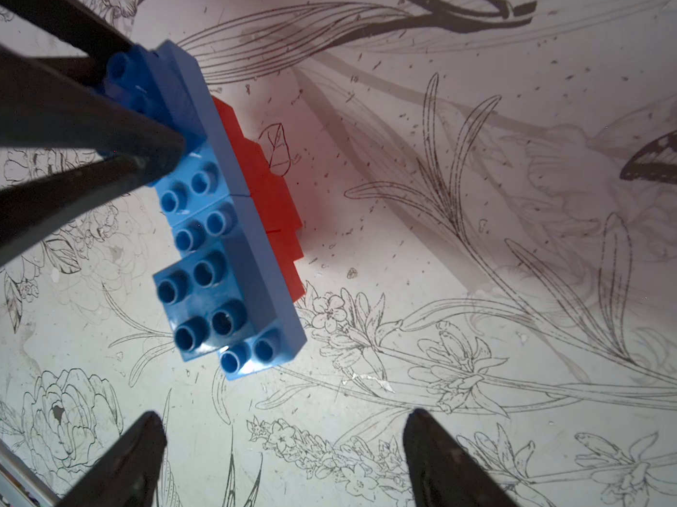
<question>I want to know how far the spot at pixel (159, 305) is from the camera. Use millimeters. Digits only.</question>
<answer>220</answer>
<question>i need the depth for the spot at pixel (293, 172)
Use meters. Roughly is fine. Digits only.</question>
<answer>0.19</answer>
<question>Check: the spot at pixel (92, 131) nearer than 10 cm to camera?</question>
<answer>yes</answer>
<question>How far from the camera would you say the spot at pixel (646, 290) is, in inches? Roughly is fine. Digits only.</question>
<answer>7</answer>
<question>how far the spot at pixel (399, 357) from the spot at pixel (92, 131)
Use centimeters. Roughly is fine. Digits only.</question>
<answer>17</answer>
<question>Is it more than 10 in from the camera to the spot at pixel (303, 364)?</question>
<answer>no</answer>
